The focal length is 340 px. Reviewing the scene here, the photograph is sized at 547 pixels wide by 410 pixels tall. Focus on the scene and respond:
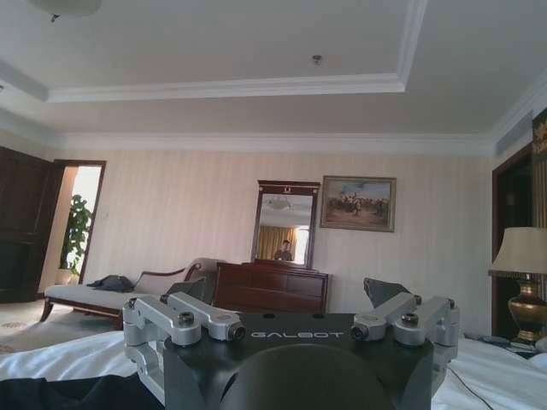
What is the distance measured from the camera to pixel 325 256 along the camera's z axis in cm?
363.5

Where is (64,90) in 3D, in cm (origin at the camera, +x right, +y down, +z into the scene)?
(-225.9, -128.5, 366.4)

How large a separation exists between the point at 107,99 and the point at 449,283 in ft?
13.079

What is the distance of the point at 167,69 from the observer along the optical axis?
3047 millimetres

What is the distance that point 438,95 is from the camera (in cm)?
281.7

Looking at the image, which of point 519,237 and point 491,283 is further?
point 491,283

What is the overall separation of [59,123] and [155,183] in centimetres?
152.4

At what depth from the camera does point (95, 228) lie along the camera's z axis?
4.450 metres

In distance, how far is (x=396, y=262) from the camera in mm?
3438

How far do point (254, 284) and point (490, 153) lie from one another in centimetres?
273.5

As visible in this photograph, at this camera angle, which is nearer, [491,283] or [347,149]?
[491,283]

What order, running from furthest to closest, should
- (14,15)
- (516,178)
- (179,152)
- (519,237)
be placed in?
(179,152)
(516,178)
(14,15)
(519,237)

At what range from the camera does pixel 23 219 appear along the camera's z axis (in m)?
4.424

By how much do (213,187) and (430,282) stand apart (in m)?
2.628

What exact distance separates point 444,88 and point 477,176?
3.846 ft

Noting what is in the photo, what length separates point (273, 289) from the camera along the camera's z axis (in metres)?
3.255

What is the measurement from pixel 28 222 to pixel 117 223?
1263mm

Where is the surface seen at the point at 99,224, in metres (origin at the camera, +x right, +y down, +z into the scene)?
(-2.263, 0.226, 4.447)

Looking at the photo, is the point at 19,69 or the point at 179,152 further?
the point at 179,152

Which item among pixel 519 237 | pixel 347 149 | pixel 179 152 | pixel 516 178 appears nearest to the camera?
pixel 519 237

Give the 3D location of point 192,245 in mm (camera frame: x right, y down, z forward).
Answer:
(-927, 464, 4058)

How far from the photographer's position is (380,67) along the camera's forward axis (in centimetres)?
270.9

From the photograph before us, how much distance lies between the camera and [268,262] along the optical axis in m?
3.744
